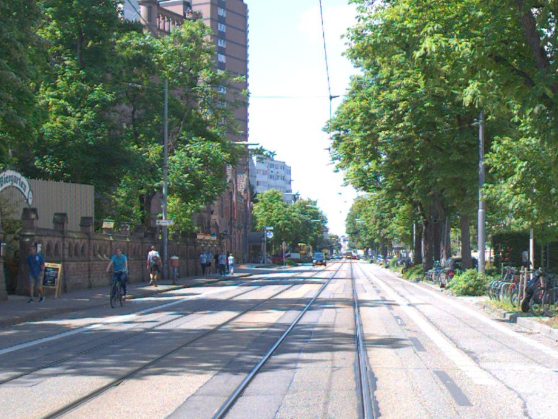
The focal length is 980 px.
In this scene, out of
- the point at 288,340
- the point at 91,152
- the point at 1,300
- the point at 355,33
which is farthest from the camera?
the point at 91,152

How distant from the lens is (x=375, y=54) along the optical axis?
24.4 m

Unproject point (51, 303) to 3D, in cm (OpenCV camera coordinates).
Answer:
(-730, 291, 3236)

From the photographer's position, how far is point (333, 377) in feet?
40.7

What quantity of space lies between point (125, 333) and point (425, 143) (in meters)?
24.2

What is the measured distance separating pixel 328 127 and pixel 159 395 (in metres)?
49.6

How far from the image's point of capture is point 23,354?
1626 cm

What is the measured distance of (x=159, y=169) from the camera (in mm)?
64737

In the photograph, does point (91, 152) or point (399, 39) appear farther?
point (91, 152)

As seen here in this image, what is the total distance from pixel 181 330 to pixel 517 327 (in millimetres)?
7736

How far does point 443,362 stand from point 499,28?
10.2 metres

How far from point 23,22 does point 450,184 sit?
59.5ft

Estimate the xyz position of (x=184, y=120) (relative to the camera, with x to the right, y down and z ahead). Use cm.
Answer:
(-612, -553, 6529)

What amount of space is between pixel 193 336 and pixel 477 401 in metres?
9.78

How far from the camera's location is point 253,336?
18.9 metres

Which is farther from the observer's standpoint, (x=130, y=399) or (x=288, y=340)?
(x=288, y=340)

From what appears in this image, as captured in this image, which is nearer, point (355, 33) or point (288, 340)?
point (288, 340)

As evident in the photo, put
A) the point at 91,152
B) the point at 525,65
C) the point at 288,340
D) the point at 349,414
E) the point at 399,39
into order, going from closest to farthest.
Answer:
the point at 349,414
the point at 288,340
the point at 525,65
the point at 399,39
the point at 91,152

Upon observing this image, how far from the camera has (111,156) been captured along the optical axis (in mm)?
50875

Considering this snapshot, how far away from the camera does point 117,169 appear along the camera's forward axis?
51798 millimetres

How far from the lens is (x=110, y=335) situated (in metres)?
20.1

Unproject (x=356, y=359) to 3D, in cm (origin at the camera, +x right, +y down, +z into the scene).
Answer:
(116, 215, 1464)

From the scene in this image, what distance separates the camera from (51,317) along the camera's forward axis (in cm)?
2751
